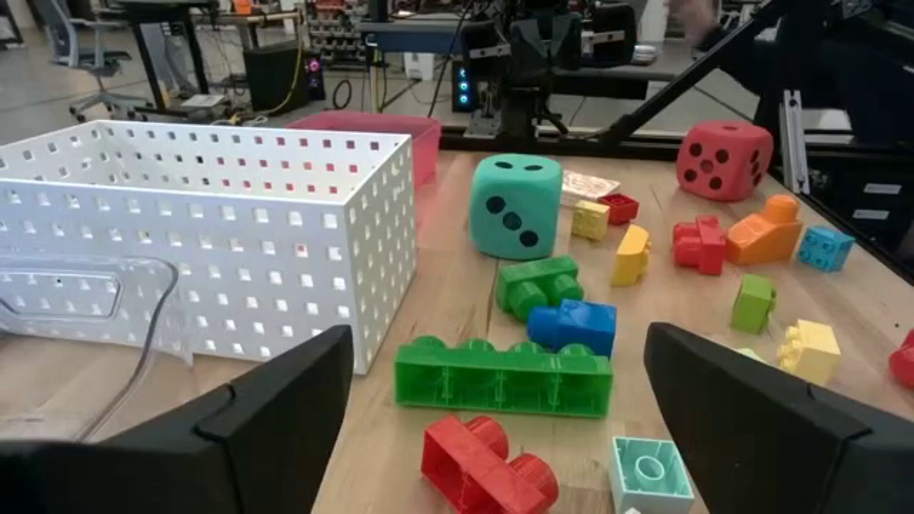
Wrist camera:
From the camera's perspective, if the gripper moves sideways to knock the small green brick at (757, 294) aside, is the gripper side closest to the small green brick at (757, 294) its right or left? -> right
A robot reported the teal die at (516, 192) as the more distant object compared with the long green brick at (529, 380). Was that report accurate? -> yes
If the long green brick at (529, 380) and the small green brick at (757, 294) were packed into a tray keeping their left-to-right order from the photo, which end would the small green brick at (757, 294) go in, left or right? -> right
If your eyes travel down the frame, which of the long green brick at (529, 380) or the small green brick at (757, 294) is the final one they meet? -> the long green brick
